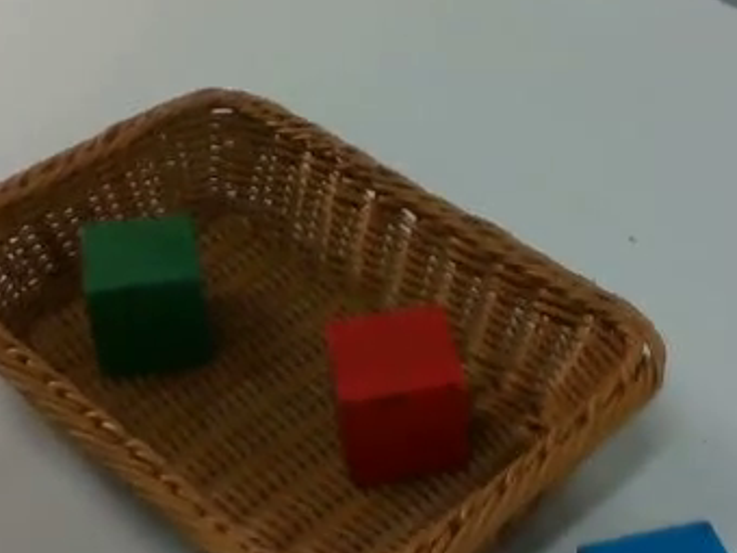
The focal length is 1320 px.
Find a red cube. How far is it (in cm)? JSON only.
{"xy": [393, 361], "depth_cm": 51.1}
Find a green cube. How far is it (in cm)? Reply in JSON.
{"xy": [144, 276], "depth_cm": 55.5}
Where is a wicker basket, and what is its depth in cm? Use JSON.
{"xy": [317, 233], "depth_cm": 63.0}
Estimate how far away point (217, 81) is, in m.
0.78
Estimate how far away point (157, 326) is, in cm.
56.8
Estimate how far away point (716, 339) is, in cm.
60.7
